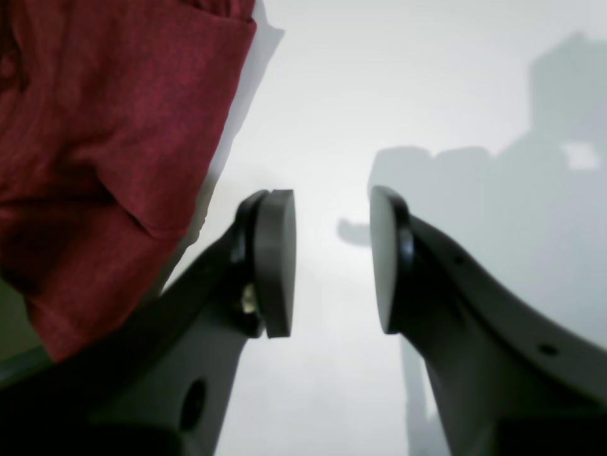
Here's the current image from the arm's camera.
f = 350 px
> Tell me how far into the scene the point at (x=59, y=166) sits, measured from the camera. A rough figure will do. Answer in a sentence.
The distance between the lens and the point at (x=59, y=166) is 24 cm.
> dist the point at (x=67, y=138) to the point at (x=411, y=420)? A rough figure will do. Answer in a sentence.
The point at (x=67, y=138) and the point at (x=411, y=420) sit about 26 cm from each other.
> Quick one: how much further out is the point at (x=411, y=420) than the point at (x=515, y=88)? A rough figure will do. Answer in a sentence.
Depth-wise, the point at (x=411, y=420) exceeds the point at (x=515, y=88) by 4 cm.
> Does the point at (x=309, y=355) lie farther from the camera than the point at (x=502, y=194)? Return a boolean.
true
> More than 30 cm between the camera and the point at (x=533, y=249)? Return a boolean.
false
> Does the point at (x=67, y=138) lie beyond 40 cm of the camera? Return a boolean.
false
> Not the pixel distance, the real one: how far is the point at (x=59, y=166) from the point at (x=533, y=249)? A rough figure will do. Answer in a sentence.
The segment joining the point at (x=59, y=166) and the point at (x=533, y=249) has a length of 28 cm.
